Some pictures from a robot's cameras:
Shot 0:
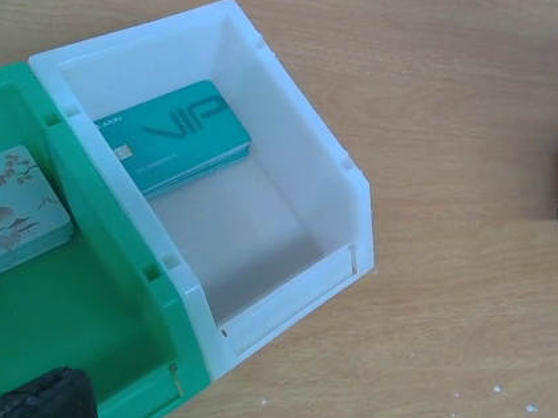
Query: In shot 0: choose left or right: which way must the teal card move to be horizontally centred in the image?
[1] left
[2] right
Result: [2]
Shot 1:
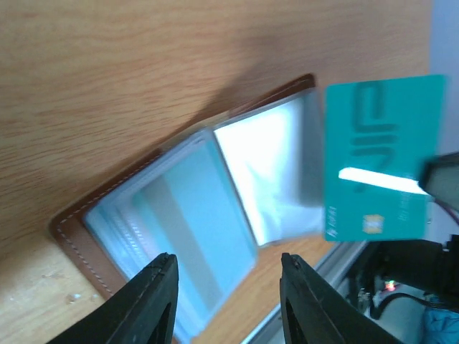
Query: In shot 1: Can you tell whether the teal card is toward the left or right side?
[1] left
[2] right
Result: [2]
